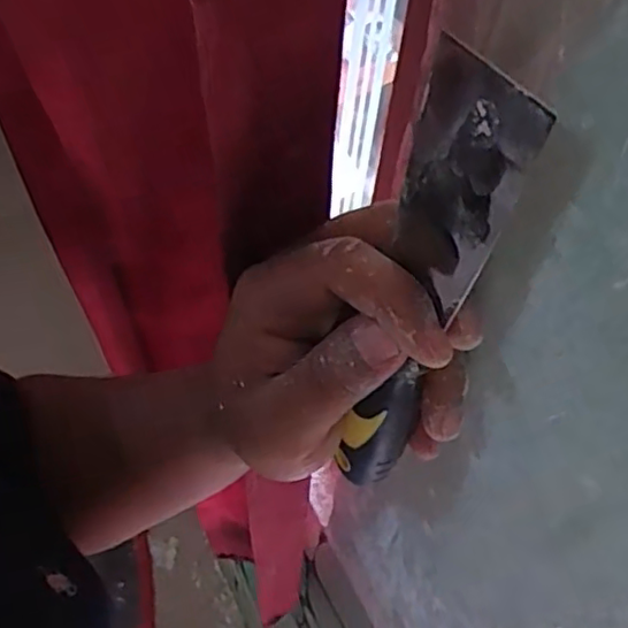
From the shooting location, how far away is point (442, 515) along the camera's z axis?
0.320 metres

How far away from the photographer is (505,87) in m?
0.156

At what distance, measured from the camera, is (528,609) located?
0.917ft

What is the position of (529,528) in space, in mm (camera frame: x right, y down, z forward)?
(78, 77, 256)

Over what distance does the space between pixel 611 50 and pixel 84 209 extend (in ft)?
1.064

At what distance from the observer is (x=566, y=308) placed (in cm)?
19.0

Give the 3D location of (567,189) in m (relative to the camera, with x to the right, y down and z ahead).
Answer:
(0.063, -0.031, 0.172)

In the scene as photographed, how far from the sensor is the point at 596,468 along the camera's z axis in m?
0.207

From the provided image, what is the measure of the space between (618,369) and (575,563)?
0.288 feet

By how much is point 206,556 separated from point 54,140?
125.9 cm

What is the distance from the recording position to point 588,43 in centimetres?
14.9

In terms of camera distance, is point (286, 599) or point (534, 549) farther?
point (286, 599)

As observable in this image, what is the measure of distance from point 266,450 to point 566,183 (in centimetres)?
13.2

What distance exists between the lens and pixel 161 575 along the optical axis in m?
1.460

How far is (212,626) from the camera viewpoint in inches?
55.80

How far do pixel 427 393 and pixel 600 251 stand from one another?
0.091 m

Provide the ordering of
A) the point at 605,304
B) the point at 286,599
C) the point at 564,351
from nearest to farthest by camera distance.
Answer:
the point at 605,304 → the point at 564,351 → the point at 286,599

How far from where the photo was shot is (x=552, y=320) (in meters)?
0.196

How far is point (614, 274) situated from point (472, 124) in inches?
1.97

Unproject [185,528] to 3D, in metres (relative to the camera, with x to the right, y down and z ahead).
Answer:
(-0.265, 0.442, 1.481)

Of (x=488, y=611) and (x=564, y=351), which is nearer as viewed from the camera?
(x=564, y=351)

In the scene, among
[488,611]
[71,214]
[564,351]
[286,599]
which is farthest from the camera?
[286,599]

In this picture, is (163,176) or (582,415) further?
(163,176)
